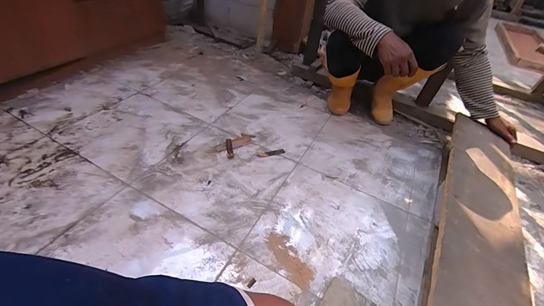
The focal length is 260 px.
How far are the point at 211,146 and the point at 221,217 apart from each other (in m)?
0.32

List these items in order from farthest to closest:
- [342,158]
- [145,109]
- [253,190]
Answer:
[145,109] → [342,158] → [253,190]

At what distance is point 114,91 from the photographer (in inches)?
46.48

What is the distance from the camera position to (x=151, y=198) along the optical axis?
2.517ft

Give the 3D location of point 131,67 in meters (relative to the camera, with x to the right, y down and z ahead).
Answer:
(-0.755, -0.461, 1.393)

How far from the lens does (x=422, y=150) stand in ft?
3.58

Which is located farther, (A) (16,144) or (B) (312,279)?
(A) (16,144)

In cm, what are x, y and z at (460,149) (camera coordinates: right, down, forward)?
(62.2, -1.0, 85.3)

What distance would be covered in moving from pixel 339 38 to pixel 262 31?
680mm

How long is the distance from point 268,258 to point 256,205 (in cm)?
17.0

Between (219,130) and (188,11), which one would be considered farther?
(188,11)

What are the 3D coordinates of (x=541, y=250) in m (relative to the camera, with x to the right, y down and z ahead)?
(0.822, 0.298, 0.789)

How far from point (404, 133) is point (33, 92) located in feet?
5.35

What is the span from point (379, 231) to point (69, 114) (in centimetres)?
121.7

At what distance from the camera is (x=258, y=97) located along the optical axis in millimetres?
1281

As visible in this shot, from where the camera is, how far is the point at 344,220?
2.595ft

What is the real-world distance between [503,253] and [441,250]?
0.529ft

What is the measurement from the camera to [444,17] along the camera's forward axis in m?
0.90

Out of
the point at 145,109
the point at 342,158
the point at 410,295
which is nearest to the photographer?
the point at 410,295

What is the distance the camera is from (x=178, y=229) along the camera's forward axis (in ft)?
2.34

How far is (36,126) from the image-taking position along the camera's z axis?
3.126 feet

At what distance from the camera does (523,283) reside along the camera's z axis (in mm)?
551
